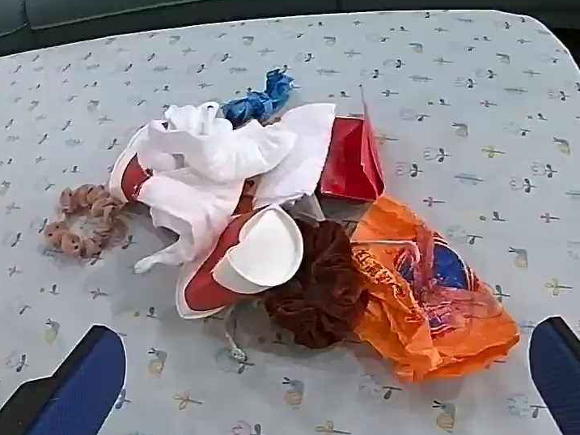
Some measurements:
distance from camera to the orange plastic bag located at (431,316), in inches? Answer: 12.5 inches.
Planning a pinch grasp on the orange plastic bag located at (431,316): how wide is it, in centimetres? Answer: 8.5 centimetres.
